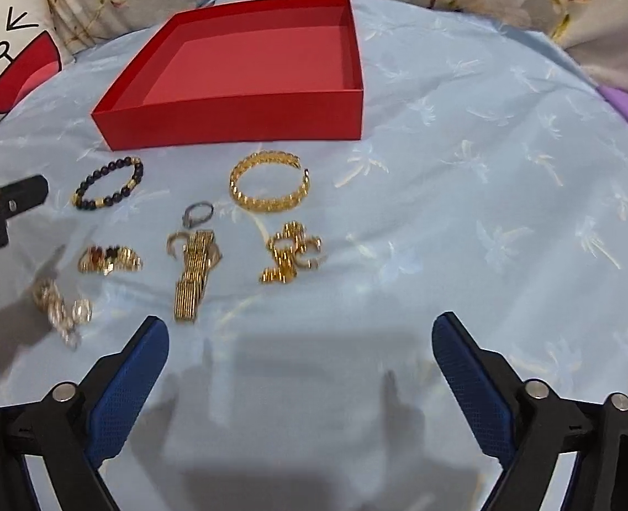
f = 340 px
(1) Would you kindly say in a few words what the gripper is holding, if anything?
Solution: Nothing at all
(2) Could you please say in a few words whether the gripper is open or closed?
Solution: It is open
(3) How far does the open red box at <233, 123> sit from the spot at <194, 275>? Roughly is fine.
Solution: Around 132mm.
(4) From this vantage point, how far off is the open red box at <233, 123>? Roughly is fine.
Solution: Depth: 251mm.
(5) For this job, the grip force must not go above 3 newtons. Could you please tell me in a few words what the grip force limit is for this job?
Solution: 3 newtons
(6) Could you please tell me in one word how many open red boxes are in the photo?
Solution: One
